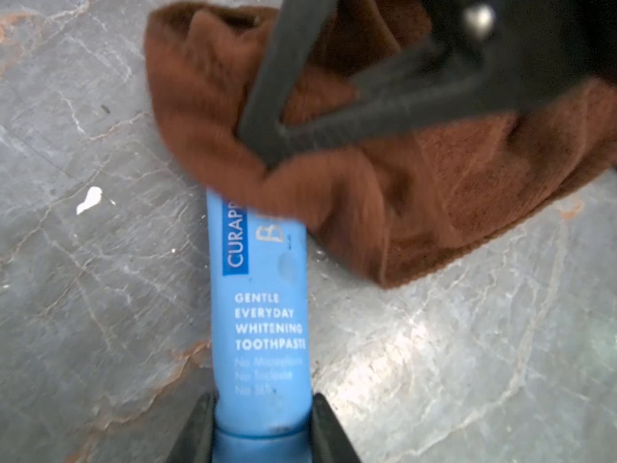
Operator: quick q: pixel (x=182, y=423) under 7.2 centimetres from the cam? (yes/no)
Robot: no
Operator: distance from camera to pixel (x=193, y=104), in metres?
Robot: 0.090 metres
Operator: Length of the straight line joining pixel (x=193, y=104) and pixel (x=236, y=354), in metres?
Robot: 0.072 metres
